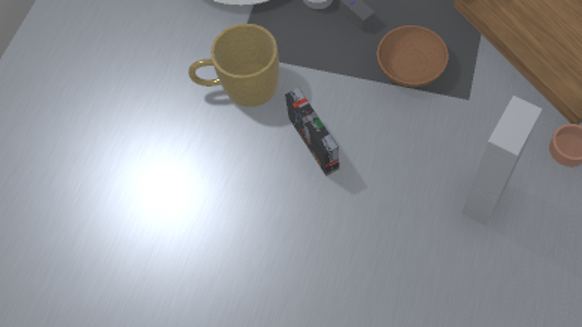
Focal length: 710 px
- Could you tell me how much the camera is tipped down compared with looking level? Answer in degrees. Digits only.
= 63
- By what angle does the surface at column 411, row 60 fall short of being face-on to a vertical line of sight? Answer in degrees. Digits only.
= 0
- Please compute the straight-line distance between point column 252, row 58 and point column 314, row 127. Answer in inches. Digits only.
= 7.5
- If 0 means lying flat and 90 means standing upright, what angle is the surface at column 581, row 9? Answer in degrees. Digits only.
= 0
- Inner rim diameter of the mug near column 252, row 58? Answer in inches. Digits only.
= 3.3
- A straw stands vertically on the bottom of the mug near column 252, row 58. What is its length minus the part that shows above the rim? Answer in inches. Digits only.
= 3.4
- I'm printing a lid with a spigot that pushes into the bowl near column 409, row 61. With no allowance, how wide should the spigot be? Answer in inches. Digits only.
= 4.0
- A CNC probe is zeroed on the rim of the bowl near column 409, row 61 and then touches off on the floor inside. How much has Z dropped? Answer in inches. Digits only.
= 1.1
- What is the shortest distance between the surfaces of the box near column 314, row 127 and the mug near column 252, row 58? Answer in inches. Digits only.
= 1.5
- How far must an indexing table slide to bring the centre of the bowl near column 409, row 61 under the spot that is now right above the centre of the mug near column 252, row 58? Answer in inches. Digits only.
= 9.7
